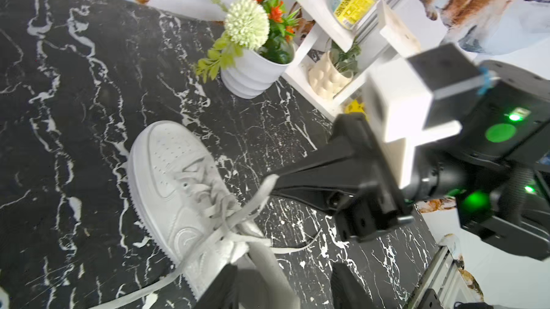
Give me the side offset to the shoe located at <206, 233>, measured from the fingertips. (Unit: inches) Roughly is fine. 3 inches left, more or less.
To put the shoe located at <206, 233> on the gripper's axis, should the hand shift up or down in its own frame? You'd move down.
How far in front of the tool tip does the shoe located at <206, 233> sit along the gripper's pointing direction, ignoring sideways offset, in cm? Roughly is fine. 9 centimetres forward.
